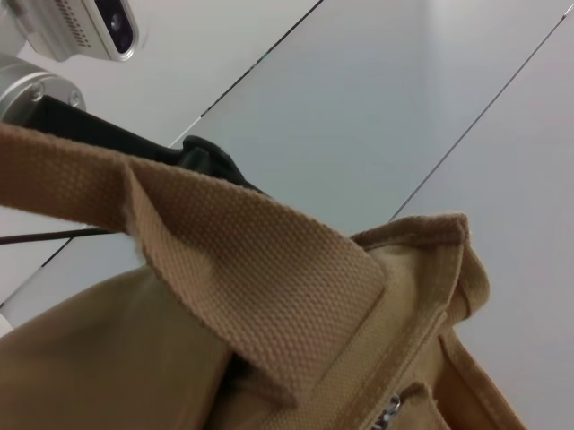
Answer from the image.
(1) Roughly how much farther back than the spot at (x=92, y=42) is the spot at (x=269, y=46)?
Solution: 61.2 cm
(2) I'd like to know the distance between the spot at (x=51, y=48) and the spot at (x=109, y=254).
Solution: 47.5 cm
(3) Find which of the spot at (x=415, y=140) and the spot at (x=258, y=116) lies farther from the camera.
Solution: The spot at (x=258, y=116)
(4) Which is at a greater distance from the camera, the spot at (x=252, y=135) or the spot at (x=51, y=48)?
Solution: The spot at (x=252, y=135)
(5) From where this photo was taken, how far away is the spot at (x=109, y=254)?
Solution: 79.8 cm
